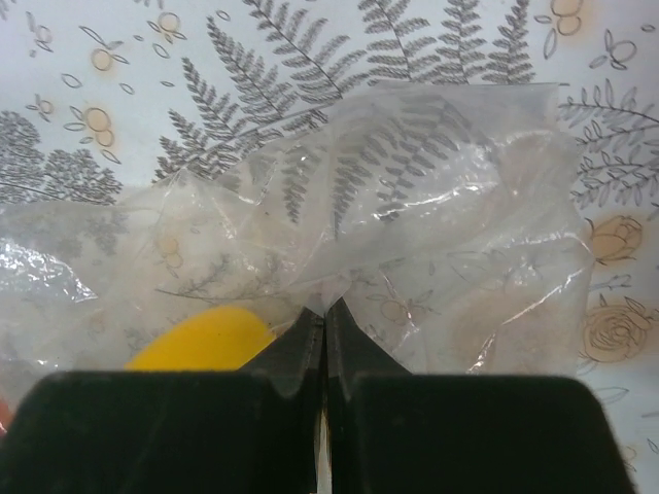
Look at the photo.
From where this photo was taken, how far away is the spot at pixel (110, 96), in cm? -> Around 16.6 centimeters.
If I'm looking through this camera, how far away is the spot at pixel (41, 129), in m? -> Around 0.176 meters.
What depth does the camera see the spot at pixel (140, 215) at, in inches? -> Around 7.1 inches.
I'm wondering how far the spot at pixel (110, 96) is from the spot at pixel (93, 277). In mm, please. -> Around 87 millimeters.
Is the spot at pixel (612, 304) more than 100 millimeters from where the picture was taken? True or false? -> True.
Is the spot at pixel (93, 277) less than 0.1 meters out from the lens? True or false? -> False.
